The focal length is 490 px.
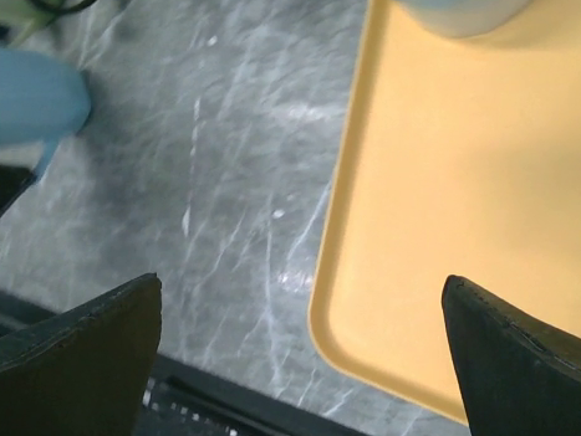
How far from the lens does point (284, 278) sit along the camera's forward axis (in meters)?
0.346

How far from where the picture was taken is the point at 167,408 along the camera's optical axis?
411 mm

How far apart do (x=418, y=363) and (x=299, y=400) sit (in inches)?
3.79

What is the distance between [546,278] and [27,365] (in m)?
0.249

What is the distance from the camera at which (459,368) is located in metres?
0.130

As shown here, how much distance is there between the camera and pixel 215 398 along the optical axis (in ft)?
1.276

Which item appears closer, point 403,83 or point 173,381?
point 403,83

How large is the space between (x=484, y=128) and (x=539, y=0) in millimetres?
71

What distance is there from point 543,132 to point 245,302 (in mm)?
229

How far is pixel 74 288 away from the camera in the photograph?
47.5 centimetres

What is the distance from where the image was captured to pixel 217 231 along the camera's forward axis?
1.239 ft

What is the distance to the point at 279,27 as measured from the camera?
0.342 metres

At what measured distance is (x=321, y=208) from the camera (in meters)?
0.328

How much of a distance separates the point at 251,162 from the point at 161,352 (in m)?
0.183

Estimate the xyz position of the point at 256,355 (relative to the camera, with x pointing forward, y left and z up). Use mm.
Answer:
(361, 25, -102)

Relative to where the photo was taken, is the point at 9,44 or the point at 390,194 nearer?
the point at 390,194

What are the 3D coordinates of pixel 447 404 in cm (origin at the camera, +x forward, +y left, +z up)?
(28.1, -9.3, -11.0)

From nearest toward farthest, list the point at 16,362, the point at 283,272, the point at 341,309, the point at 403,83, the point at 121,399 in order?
the point at 16,362
the point at 121,399
the point at 403,83
the point at 341,309
the point at 283,272

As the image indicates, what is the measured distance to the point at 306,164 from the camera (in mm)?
333

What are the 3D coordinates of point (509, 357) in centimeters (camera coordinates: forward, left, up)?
(9.5, -4.4, -2.8)

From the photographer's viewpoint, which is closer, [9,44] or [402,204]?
[402,204]

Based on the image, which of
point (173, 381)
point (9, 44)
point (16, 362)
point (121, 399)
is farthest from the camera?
point (9, 44)

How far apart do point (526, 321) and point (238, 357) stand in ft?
0.972
